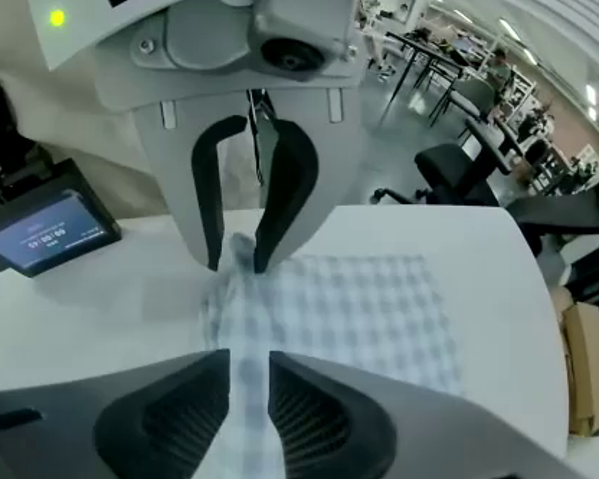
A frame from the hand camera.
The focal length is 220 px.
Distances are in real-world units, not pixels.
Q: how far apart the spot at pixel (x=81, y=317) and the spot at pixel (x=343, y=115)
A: 251 mm
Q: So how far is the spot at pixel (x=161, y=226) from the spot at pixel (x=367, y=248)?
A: 224 mm
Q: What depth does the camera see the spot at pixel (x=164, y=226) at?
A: 191 mm
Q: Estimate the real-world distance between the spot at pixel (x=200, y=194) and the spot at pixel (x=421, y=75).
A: 4411 mm
